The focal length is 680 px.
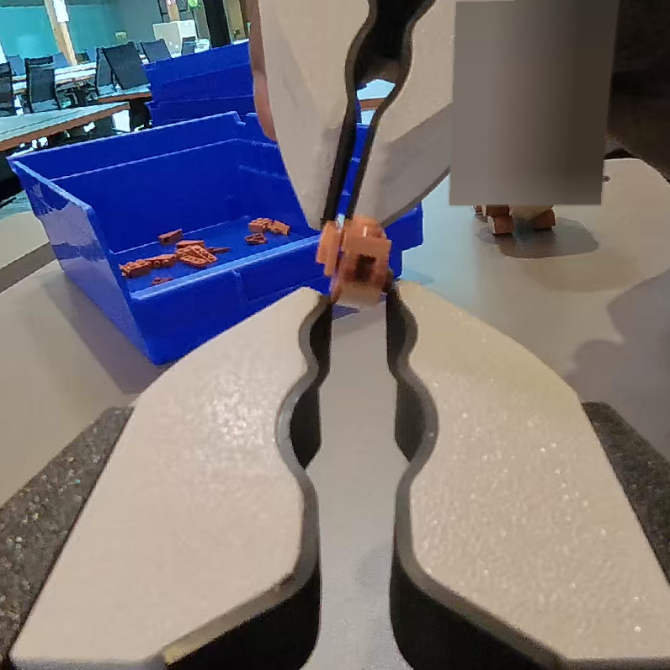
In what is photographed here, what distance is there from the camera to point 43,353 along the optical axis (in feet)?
1.498

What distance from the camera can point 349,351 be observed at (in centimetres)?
39.7

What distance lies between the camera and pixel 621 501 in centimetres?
7.9

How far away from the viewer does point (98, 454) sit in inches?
3.46

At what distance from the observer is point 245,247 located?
60.5cm

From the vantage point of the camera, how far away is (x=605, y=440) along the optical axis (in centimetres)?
8.7

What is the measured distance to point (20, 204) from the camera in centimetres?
489.9
